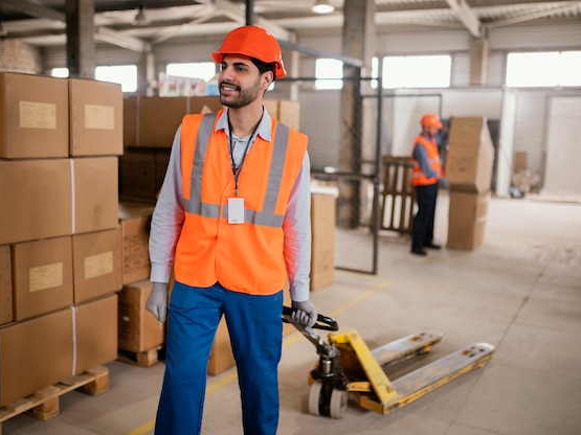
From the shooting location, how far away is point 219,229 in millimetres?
2498

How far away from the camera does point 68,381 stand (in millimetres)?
3630

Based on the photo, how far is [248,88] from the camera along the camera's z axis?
2.54 metres

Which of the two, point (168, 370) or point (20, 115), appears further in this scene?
point (20, 115)

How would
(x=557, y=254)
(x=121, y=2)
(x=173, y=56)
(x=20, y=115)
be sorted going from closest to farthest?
(x=20, y=115)
(x=557, y=254)
(x=121, y=2)
(x=173, y=56)

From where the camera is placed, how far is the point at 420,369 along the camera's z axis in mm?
4034

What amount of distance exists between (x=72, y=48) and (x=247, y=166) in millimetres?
10503

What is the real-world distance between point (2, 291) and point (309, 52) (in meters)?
4.18

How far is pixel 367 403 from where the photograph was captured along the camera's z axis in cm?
361

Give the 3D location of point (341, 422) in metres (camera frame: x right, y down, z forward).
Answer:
(0.31, 1.24, 3.55)

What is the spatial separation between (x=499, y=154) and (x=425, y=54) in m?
4.97

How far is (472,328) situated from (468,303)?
0.83 m

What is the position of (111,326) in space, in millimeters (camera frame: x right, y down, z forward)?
(-1195, 730, 3931)

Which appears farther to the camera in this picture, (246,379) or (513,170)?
(513,170)

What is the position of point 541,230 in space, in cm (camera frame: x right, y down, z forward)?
(462, 24, 1083)

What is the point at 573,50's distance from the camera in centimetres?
1698

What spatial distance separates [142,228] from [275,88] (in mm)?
17156

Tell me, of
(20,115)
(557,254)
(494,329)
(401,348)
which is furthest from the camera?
(557,254)

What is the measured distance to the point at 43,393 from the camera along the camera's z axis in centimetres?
341

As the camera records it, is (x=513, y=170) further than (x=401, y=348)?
Yes

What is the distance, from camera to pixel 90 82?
3608mm

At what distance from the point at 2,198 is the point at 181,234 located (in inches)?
45.6

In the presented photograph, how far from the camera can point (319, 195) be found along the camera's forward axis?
634 cm
